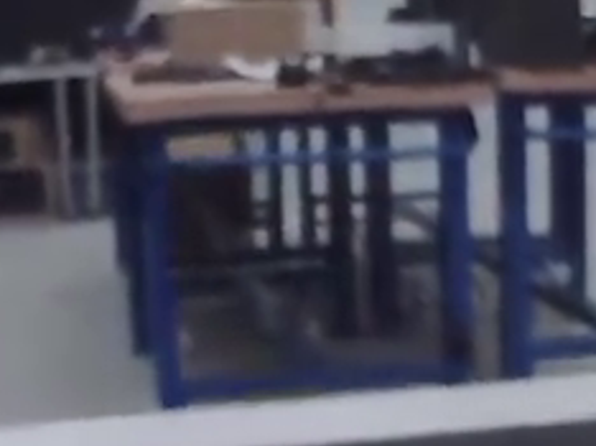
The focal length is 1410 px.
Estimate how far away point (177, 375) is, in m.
3.289
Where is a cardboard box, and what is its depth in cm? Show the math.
Location: (240, 29)
Opposite edges: (166, 40), (305, 25)
Size in pixels = sqrt((305 - 166)**2 + (40 - 25)**2) = 140 px
Physical size ~ 40.1 cm
Depth = focal length * physical size / size in pixels = 1410 * 40.1 / 140 = 403.9 cm
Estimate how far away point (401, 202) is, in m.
5.090
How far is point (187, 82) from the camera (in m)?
3.335
